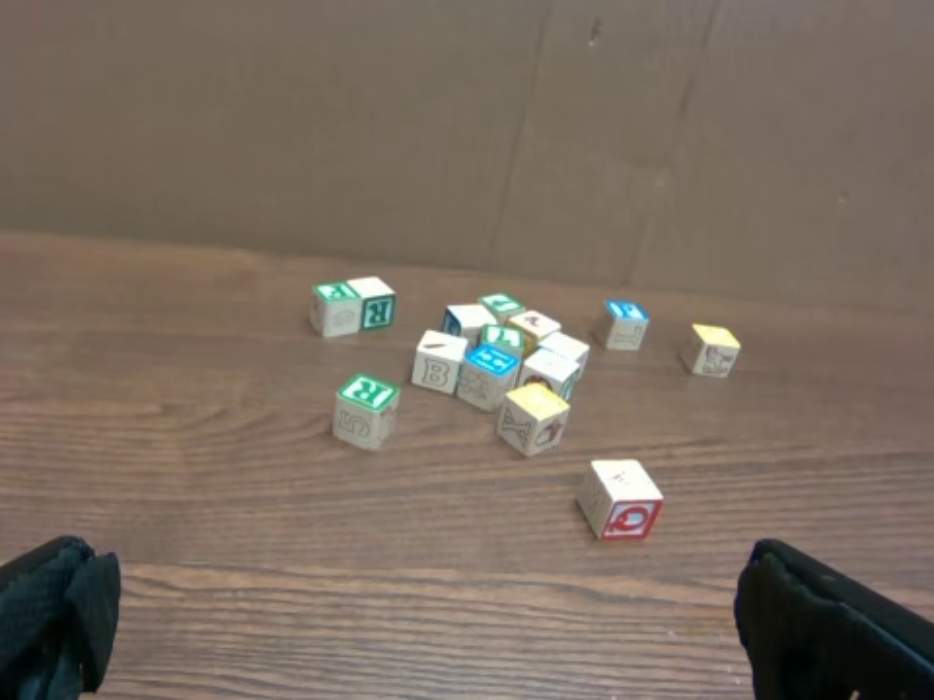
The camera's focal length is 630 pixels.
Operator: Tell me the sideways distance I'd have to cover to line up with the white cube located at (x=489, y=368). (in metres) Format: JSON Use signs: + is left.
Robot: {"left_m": -0.056}
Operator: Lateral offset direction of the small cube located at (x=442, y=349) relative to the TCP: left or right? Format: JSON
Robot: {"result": "right"}
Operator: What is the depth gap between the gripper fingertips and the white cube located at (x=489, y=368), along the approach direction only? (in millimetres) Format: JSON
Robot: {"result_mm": 298}
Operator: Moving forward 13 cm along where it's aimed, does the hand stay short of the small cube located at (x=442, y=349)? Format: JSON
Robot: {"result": true}
